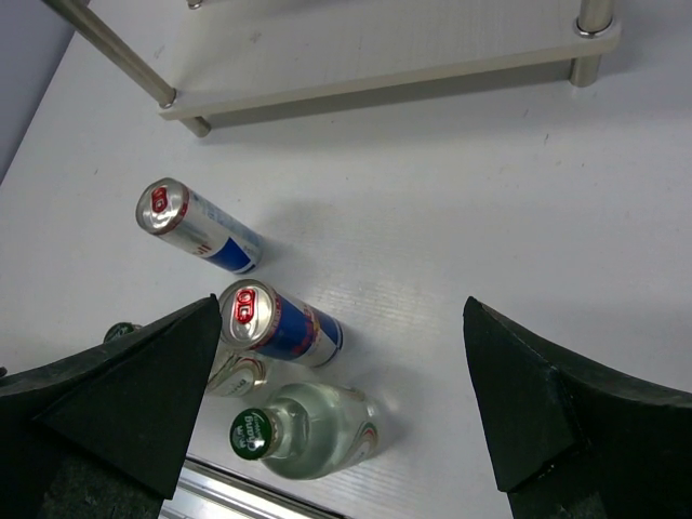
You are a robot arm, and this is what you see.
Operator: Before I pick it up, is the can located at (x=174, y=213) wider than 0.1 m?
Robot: Nope
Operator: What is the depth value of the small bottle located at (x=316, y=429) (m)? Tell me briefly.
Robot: About 0.264 m.
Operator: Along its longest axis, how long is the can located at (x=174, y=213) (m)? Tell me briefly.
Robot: Roughly 0.134 m.
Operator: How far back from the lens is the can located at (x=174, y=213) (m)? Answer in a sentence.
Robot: The depth is 0.358 m.
